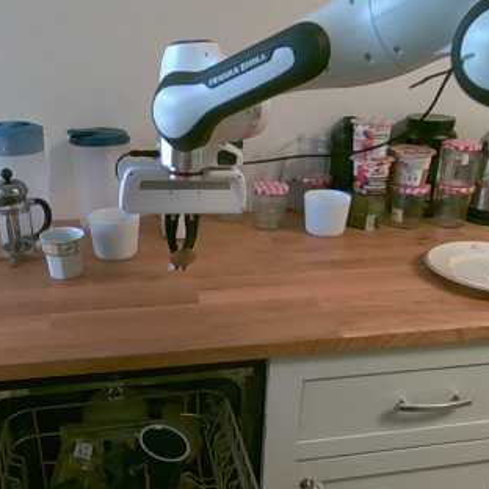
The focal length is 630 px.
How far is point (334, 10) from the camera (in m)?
0.680
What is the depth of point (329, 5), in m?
0.688
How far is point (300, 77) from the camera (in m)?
0.696
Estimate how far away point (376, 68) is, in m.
0.687
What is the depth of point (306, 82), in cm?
70.6
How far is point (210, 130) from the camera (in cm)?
79.6
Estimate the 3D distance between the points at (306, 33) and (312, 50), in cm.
2.0
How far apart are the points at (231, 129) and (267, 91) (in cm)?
11.9
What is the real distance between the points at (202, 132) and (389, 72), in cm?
22.8
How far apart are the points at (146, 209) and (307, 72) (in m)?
0.368
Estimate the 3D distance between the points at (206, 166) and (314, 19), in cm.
30.4
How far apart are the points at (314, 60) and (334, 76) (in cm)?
3.3
